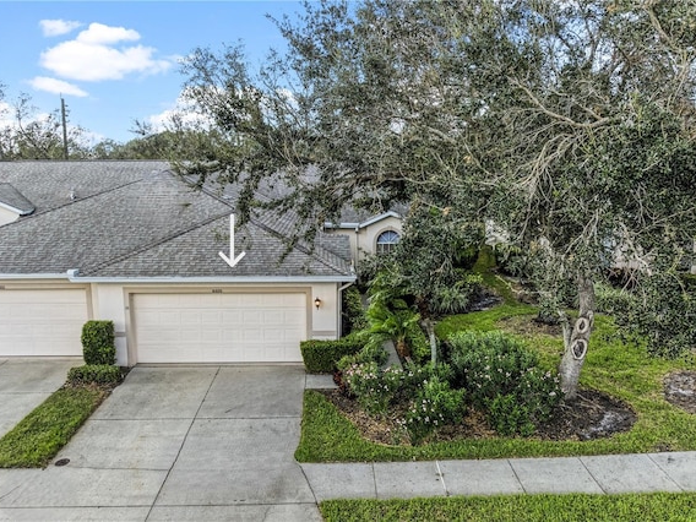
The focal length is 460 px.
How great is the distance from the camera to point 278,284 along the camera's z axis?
11018mm

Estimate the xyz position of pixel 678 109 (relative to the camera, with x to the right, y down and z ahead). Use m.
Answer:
(4.69, -2.15, 6.71)

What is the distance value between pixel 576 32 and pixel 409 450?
298 inches

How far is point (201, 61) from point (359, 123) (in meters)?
3.61

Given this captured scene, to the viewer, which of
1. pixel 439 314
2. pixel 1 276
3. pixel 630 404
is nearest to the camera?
pixel 630 404

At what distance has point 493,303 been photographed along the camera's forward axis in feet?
57.1

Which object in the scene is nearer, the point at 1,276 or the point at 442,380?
the point at 442,380

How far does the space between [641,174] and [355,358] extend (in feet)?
20.9

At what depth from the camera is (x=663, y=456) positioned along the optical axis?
736 cm

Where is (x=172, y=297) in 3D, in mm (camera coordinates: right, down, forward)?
(-4258, 875, 11050)

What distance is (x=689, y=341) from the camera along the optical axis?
20.9ft

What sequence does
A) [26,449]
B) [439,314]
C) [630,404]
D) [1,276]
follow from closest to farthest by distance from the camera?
[26,449] → [630,404] → [1,276] → [439,314]

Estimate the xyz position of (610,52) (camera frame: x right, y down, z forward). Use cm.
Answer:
(434, -345, 777)

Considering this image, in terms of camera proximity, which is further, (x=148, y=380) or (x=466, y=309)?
(x=466, y=309)

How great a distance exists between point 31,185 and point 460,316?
19.3 metres

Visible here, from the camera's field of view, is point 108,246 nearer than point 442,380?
No

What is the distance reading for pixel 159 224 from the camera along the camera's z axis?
13374mm

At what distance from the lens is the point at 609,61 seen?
7764mm

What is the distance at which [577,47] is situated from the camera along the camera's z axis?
7745mm

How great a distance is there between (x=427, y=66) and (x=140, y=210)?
957 centimetres

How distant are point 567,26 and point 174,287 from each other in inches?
378

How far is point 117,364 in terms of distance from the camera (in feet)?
36.1

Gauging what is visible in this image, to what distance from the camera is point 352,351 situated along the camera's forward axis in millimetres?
10820
